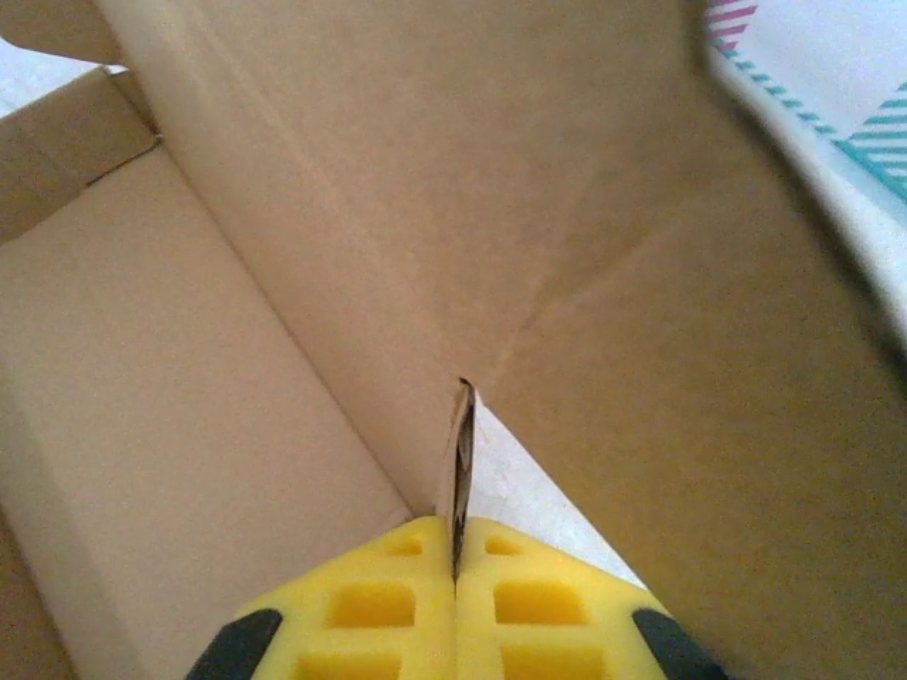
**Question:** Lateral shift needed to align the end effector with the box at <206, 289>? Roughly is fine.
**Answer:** left 0.13 metres

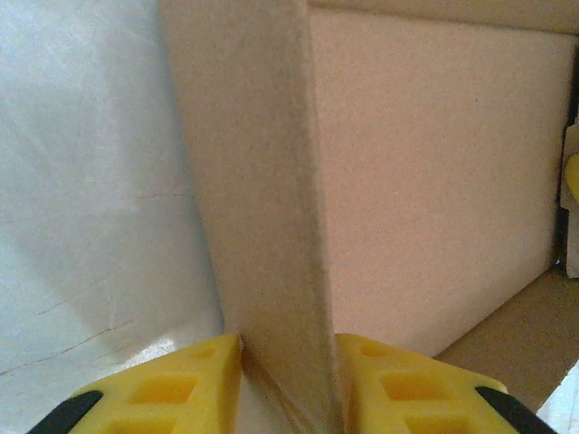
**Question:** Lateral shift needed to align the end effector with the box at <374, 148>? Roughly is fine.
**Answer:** right 0.03 metres

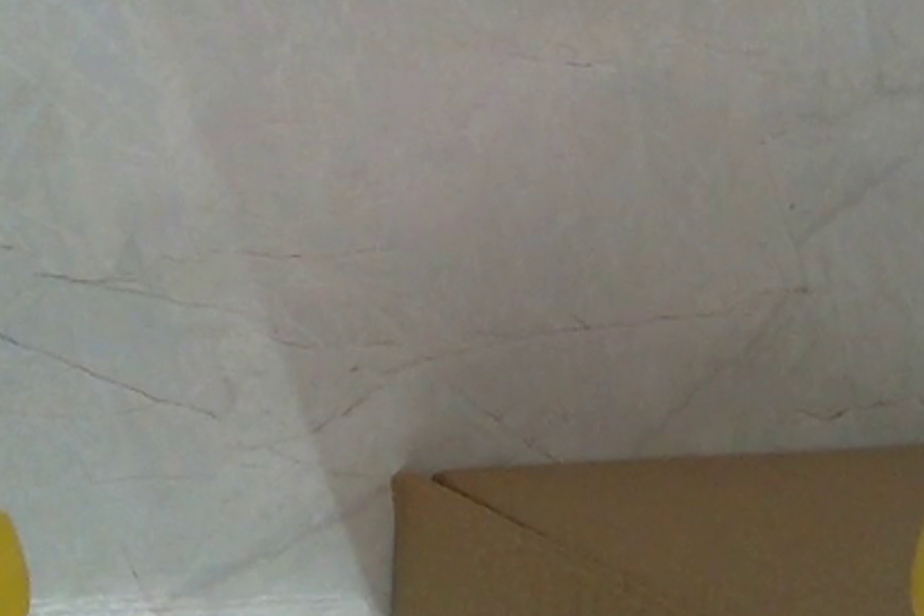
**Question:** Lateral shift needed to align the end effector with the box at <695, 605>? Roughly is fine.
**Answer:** right 0.04 metres

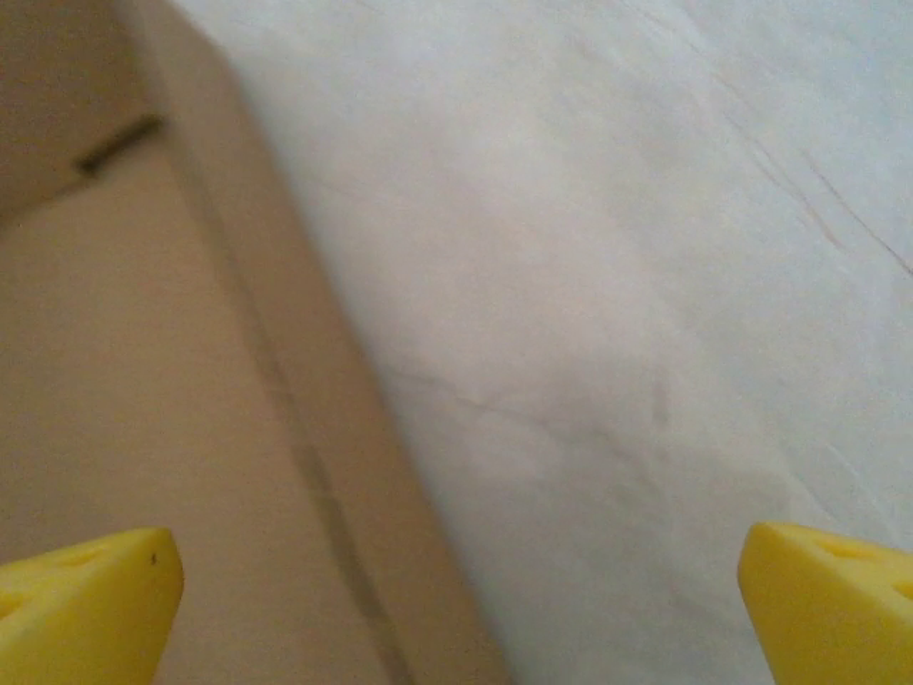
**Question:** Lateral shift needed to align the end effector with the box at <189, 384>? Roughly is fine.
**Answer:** left 0.08 metres

